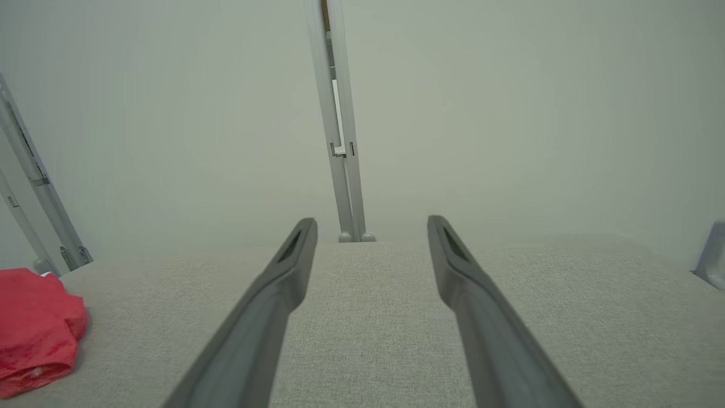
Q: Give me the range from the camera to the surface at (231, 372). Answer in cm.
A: 5.7 cm.
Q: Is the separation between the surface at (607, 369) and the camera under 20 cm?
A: No.
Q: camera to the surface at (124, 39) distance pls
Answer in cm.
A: 71.5 cm.
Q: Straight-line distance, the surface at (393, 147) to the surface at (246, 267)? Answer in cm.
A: 45.4 cm.
